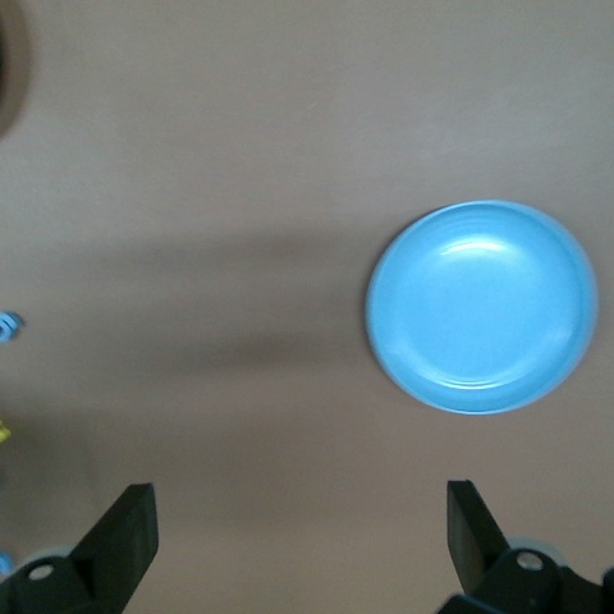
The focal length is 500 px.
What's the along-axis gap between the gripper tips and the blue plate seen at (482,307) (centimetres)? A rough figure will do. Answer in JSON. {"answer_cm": 30}
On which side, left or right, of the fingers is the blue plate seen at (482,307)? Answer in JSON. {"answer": "right"}
